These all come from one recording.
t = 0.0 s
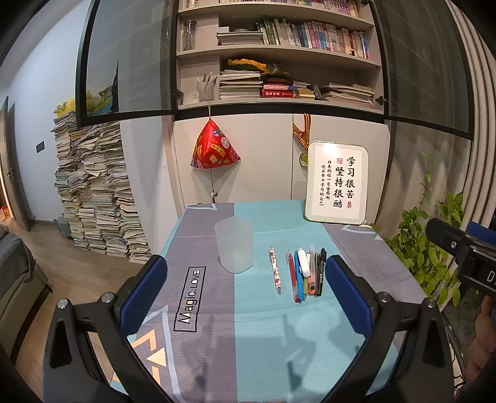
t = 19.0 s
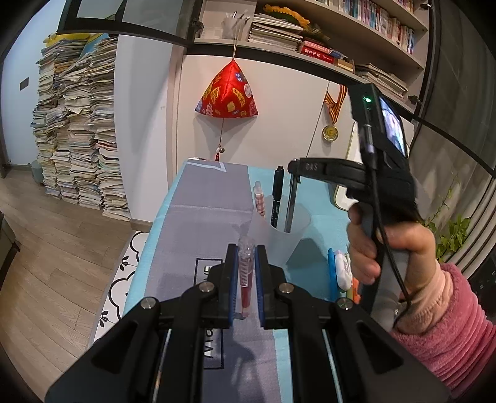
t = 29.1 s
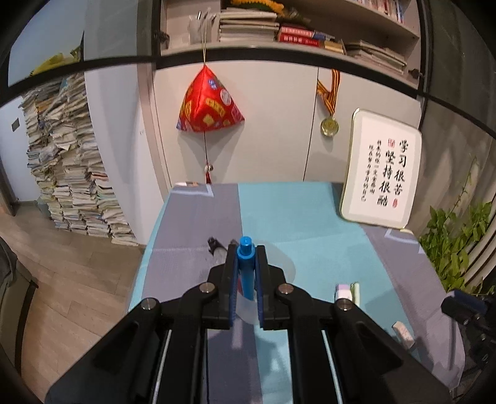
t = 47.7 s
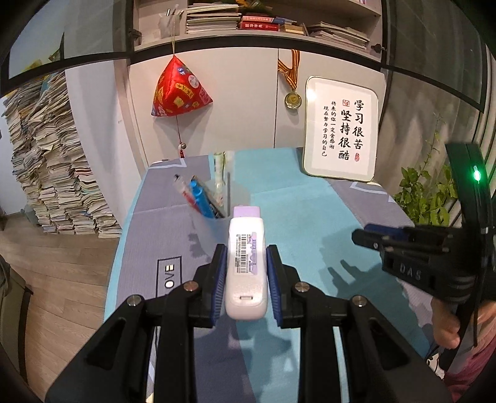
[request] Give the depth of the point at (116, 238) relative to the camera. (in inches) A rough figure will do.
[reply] roughly 35 inches
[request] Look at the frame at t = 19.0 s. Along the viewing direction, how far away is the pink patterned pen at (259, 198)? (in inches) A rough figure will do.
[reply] roughly 8 inches
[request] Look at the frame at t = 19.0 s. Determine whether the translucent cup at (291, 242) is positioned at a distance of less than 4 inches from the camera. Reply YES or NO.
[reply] NO
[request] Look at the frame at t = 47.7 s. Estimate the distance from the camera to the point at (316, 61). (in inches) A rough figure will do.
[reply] roughly 20 inches
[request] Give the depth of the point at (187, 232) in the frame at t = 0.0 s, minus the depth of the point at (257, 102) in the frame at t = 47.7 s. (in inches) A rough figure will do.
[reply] -4 inches
